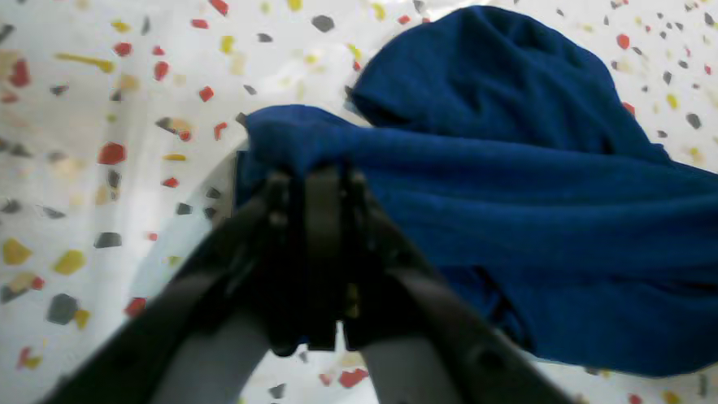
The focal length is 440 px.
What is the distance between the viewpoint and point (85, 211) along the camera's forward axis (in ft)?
0.681

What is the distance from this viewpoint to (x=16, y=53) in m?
0.214

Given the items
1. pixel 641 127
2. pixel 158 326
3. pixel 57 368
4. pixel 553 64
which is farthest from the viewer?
pixel 641 127

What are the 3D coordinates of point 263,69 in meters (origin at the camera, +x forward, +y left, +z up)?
(0.260, 0.058, 0.078)

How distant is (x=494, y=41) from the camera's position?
11.41 inches

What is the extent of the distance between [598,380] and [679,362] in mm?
54

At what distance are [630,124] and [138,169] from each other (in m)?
0.324

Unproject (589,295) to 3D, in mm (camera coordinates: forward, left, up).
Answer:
(266, -130, -54)

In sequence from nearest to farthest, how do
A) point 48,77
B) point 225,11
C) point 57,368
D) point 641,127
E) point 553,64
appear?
1. point 57,368
2. point 48,77
3. point 225,11
4. point 553,64
5. point 641,127

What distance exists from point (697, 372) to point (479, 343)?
333mm

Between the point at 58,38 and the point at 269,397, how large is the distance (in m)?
0.221

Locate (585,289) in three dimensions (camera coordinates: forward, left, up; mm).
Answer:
(266, -128, -51)

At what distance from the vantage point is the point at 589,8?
1.221 feet

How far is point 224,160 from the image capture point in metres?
0.238

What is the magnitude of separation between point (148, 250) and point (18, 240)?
60mm

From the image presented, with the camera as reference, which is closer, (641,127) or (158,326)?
(158,326)

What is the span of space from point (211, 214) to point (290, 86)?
9.1 cm

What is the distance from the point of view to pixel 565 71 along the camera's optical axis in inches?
12.15

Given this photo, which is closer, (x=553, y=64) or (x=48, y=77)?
(x=48, y=77)

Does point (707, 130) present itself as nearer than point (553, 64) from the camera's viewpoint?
No

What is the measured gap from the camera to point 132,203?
0.216 meters

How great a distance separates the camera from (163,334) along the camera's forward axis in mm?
63

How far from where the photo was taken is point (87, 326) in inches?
7.71
